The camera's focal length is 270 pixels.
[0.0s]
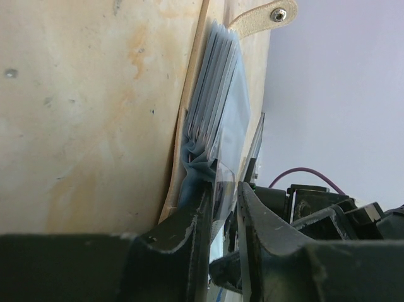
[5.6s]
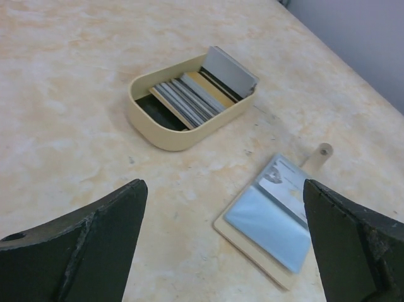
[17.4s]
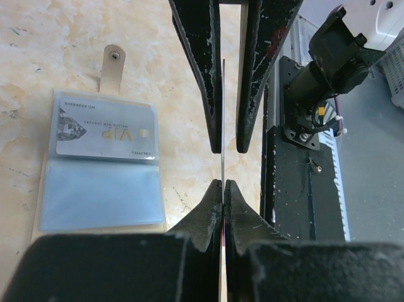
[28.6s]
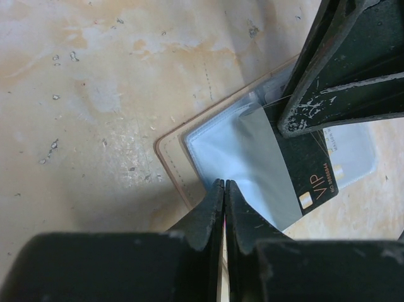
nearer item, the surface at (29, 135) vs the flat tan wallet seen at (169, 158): The surface at (29, 135)
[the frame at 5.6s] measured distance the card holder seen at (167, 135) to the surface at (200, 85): 4.4 in
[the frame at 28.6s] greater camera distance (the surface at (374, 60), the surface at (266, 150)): The surface at (266, 150)
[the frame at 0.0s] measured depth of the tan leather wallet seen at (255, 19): 6.4 in
